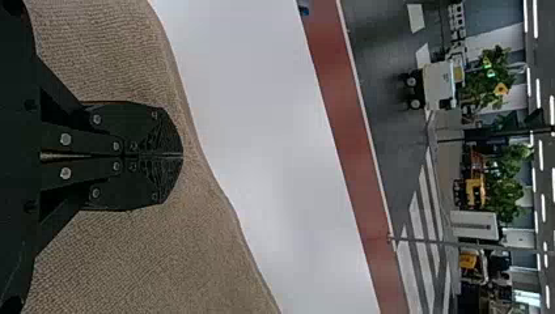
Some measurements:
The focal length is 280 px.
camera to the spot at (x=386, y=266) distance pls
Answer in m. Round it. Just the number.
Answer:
3.2
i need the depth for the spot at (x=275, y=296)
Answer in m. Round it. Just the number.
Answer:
0.3
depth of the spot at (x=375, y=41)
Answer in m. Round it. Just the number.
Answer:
3.6
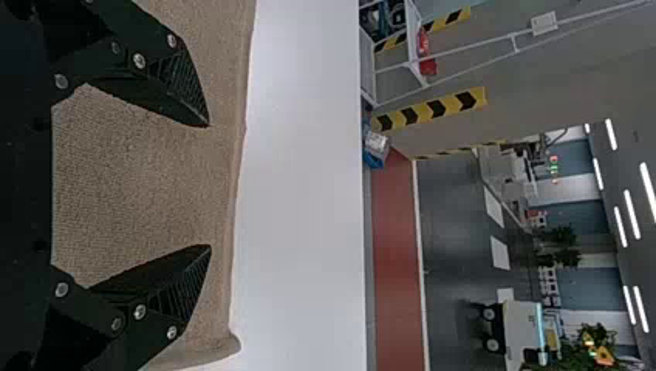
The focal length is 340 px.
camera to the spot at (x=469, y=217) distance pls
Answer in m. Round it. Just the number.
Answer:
4.9
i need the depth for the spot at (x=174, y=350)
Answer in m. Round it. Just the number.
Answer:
0.2
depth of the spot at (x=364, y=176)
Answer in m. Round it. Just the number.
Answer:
2.3
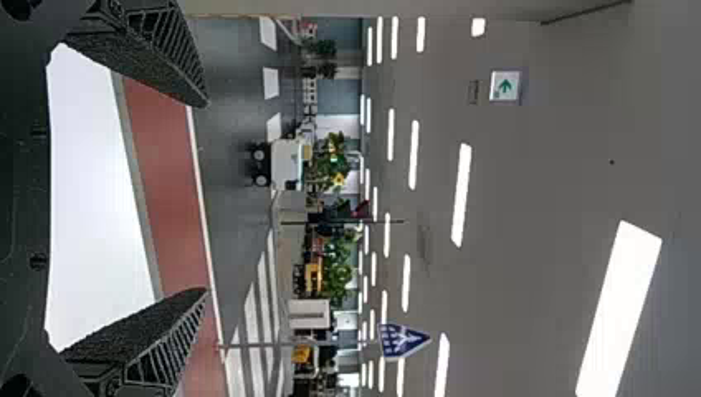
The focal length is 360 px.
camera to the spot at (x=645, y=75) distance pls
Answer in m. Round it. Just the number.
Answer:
1.8
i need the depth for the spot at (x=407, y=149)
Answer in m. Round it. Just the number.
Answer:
7.3
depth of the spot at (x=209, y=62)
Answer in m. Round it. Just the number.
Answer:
3.3
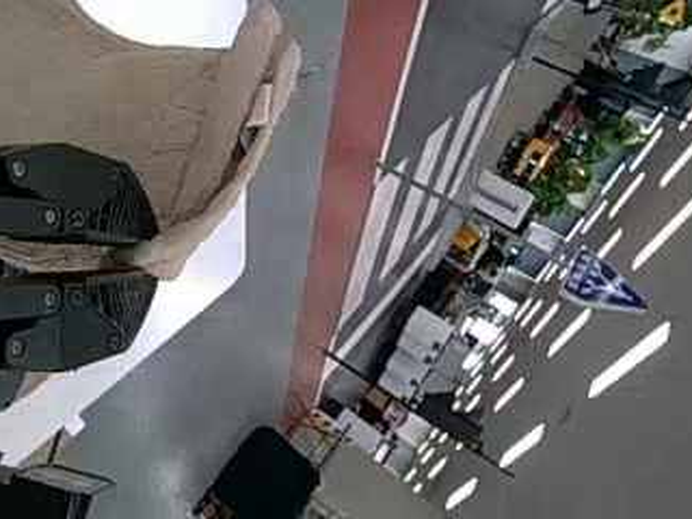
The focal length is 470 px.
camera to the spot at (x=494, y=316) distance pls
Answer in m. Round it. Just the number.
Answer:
10.7
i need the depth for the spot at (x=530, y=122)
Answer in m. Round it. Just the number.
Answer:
10.0
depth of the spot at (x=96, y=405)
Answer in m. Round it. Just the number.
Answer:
2.1
